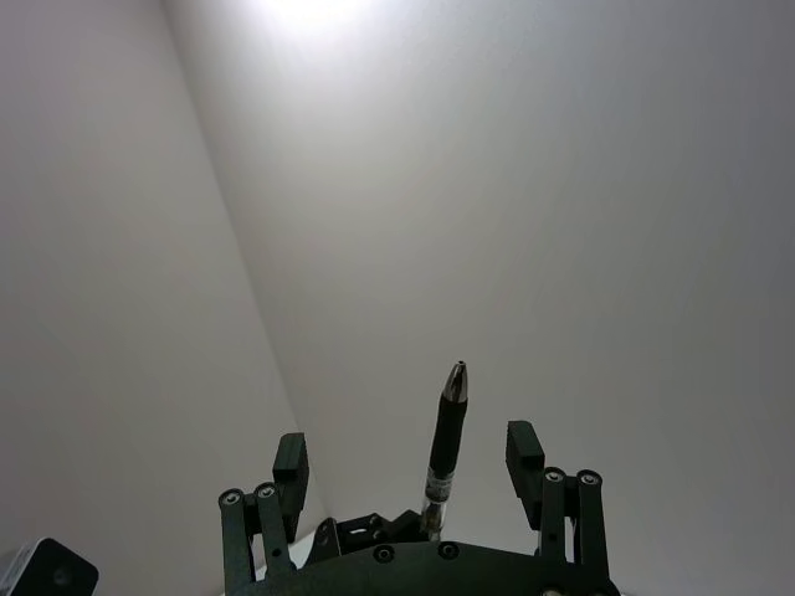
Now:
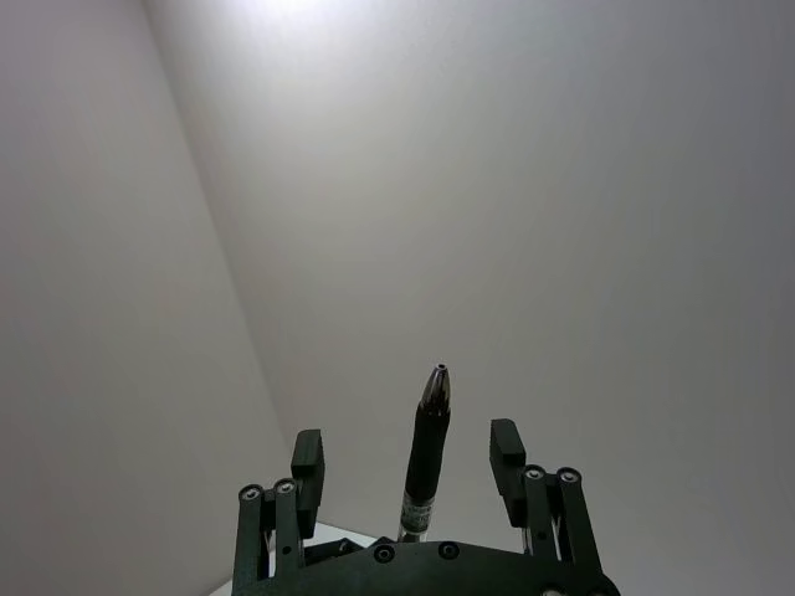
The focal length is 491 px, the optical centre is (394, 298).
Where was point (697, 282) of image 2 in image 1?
[691, 290]
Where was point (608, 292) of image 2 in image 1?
[608, 299]
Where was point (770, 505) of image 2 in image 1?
[761, 499]
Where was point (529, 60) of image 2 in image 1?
[534, 84]
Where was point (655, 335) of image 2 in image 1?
[652, 339]
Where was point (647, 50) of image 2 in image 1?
[642, 77]
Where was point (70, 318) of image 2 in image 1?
[101, 323]
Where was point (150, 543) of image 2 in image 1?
[175, 537]
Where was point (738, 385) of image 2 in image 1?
[730, 386]
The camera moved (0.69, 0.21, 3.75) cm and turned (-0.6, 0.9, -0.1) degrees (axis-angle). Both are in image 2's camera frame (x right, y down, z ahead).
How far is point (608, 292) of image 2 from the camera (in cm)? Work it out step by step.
Same point in image 1: (608, 299)
Lens distortion: small
Corrected for the turn = (608, 299) rotated by (0.6, -0.9, 0.1) degrees = (599, 294)
Parallax in x = 599 - 608 = -9 px, too small to triangulate
Estimated depth ≈ 48.5 cm
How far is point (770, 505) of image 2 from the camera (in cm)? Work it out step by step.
Same point in image 1: (761, 499)
Lens distortion: small
Corrected for the turn = (761, 499) rotated by (0.6, -0.9, 0.1) degrees = (747, 491)
Parallax in x = 747 - 770 = -23 px
Pixels from centre = 747 - 394 = 353 px
Depth = (focal length × move right - pixels from centre × move ahead) / parallax = (491 × 0.69 - 353 × 3.75) / (-23) = (338.79 - 1323.75) / (-23) = -984.96 / (-23) = 42.8 cm
